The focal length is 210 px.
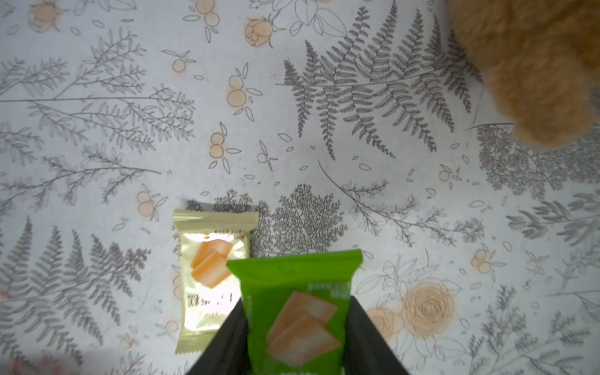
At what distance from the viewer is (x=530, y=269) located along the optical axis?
0.16 metres

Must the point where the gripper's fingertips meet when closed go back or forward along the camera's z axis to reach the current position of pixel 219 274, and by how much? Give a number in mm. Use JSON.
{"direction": "forward", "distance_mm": 40}

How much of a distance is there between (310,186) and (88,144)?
0.504 feet

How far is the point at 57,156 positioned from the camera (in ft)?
0.46

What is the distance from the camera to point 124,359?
14.9 centimetres

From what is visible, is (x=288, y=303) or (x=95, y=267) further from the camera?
(x=95, y=267)

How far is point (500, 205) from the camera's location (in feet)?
0.52

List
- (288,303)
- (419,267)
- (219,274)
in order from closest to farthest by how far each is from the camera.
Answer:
(288,303)
(219,274)
(419,267)

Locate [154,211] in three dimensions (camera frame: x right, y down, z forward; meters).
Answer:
(-0.099, 0.015, 0.146)

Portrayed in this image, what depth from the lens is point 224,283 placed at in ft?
0.44

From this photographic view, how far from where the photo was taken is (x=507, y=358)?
162 mm

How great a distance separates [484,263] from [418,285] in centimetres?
5.4

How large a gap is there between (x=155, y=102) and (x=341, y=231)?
153 millimetres

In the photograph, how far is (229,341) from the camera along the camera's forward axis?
0.219ft

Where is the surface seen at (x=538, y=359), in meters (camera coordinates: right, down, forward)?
(0.188, 0.125, 0.163)

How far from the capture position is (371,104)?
0.493ft

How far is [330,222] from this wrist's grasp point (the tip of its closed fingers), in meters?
0.07

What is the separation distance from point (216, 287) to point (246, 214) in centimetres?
4.7

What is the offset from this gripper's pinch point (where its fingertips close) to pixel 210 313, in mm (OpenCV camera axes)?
(-57, 25, 41)

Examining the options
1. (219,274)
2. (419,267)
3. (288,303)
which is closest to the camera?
(288,303)

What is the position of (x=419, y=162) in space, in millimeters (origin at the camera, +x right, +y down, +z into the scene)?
(89, -17, 153)

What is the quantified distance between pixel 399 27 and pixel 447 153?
3.59 inches

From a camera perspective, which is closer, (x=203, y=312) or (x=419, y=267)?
(x=203, y=312)

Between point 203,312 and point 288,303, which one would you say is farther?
point 203,312

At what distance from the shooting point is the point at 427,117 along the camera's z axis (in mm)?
153

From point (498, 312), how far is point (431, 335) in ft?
0.18

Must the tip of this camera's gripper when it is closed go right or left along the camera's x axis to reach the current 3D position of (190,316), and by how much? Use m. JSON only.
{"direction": "left", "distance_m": 0.070}
